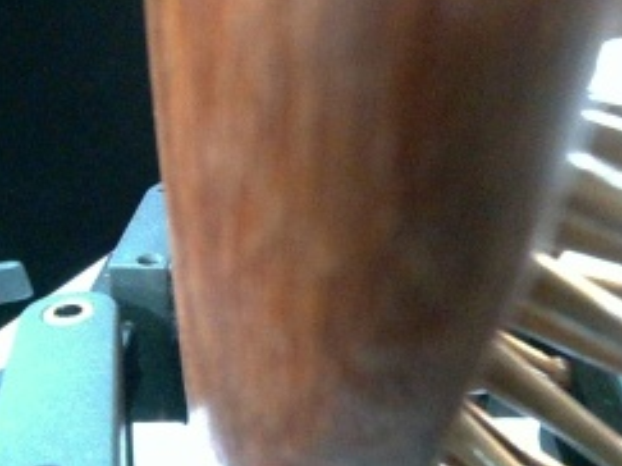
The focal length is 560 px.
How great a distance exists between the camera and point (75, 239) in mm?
1220

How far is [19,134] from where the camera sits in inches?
42.94

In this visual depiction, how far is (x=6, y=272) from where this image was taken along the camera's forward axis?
34.5 cm

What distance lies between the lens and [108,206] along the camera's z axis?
4.076 ft

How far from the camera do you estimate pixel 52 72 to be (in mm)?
1096

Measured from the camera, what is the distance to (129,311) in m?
0.084

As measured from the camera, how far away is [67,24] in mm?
1088

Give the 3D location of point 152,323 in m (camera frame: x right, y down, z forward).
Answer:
(-0.024, 0.014, 0.084)

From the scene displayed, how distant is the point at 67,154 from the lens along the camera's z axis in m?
1.161

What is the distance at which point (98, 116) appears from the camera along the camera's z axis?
1.177 metres
